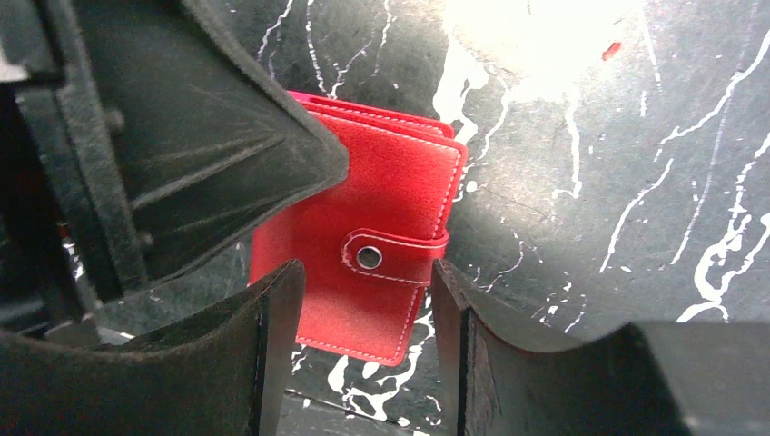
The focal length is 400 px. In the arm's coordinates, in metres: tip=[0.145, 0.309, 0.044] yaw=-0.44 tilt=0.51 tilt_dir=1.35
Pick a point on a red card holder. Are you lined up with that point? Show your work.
Red card holder: at (364, 235)
Going straight down, the gripper lands at: (367, 260)
Gap right in the picture ≈ -0.001 m
Gap up in the picture ≈ 0.011 m
Picture right, in the arm's axes = (cos(yaw), sin(yaw)) = (cos(-0.44), sin(-0.44)) = (0.905, -0.426)
Picture up, in the arm's axes = (-sin(yaw), cos(yaw)) = (0.426, 0.905)
Move = gap right · picture right + gap up · picture up = -0.001 · (0.905, -0.426) + 0.011 · (0.426, 0.905) = (0.004, 0.010) m
New position = tip + move = (0.145, 0.309) + (0.004, 0.010) = (0.149, 0.319) m
Distance to move = √(0.004² + 0.010²) = 0.011 m
Lined up (within 0.02 m)? 0.011 < 0.02, so yes
